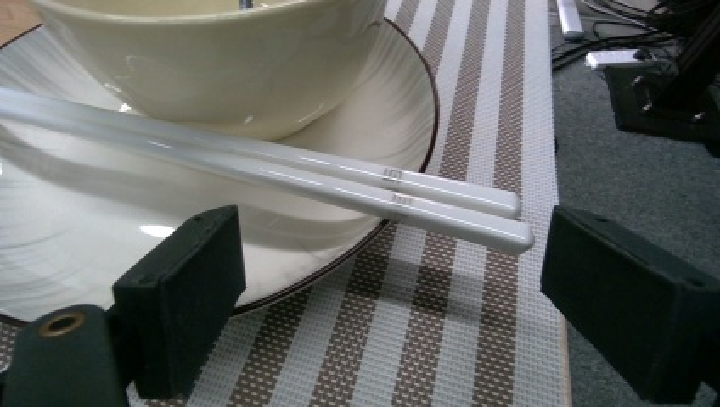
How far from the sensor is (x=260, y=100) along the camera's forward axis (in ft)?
0.369

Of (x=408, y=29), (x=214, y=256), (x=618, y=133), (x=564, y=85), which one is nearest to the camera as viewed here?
(x=214, y=256)

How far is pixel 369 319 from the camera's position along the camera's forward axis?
12.0cm

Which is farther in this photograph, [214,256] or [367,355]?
[367,355]

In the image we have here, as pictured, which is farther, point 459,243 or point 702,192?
point 702,192

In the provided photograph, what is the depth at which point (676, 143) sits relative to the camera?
1.039 metres

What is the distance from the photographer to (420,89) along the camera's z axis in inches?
5.72

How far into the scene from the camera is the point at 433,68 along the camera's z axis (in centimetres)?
20.0

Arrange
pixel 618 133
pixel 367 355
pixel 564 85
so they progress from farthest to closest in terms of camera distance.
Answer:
pixel 564 85, pixel 618 133, pixel 367 355

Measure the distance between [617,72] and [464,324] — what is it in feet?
4.681

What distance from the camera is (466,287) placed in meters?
0.127

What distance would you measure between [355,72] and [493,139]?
0.247 feet

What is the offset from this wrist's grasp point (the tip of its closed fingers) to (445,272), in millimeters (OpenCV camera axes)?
(22, 18, 18)

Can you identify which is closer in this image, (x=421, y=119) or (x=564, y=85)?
(x=421, y=119)

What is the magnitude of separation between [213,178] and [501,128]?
13.1 cm

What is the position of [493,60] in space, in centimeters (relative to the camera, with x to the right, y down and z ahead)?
(7.5, -8.0, 20.5)

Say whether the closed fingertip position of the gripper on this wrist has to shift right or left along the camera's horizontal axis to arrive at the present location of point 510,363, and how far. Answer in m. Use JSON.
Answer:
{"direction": "right", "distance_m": 0.038}

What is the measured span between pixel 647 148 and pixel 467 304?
3.949ft

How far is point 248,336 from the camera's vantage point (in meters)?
0.117

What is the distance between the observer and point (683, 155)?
101.4 centimetres

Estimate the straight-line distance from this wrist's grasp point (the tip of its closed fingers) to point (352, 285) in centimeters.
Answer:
2.9

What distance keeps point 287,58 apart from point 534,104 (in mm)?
135

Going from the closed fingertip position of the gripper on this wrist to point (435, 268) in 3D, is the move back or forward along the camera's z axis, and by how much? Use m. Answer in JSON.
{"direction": "forward", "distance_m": 0.019}

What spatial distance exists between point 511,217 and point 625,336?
0.125 ft

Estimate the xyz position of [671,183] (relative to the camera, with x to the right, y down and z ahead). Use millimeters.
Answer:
(815, -49, 955)

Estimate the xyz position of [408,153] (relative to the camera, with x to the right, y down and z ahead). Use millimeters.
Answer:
(18, -18, 134)

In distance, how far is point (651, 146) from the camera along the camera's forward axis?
1.030 m
